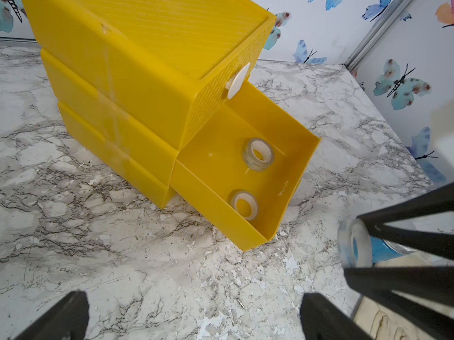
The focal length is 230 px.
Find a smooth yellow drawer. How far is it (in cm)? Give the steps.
Location: (119, 127)
Edges: (46, 69), (172, 169)
Apparent size = √((172 − 46)² + (169 − 69)²) = 161 px
Real size ≈ 19.2 cm
Depth = focal length × real size ÷ apparent size = 230 × 19.2 ÷ 161 = 27.4 cm
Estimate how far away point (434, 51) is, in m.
0.58
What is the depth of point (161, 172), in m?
0.28
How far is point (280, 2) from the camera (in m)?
0.56
